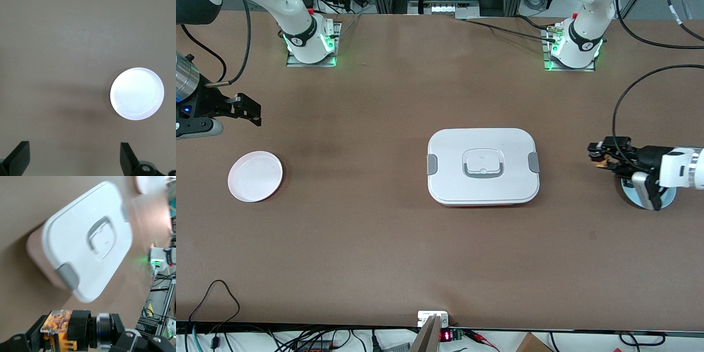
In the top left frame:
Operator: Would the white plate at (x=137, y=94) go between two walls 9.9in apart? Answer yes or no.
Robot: Yes
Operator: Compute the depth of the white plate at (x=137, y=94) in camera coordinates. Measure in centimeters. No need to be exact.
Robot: 55cm
